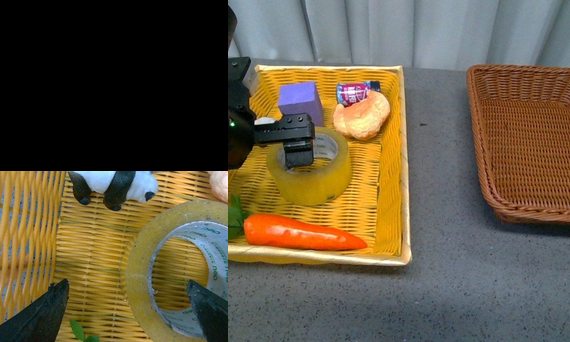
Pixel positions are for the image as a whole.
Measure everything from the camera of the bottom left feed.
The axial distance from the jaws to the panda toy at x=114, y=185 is 4 cm.
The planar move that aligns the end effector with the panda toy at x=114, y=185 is 1 cm to the left and 6 cm up.
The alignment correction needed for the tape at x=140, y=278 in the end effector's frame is 1 cm to the right and 1 cm up.
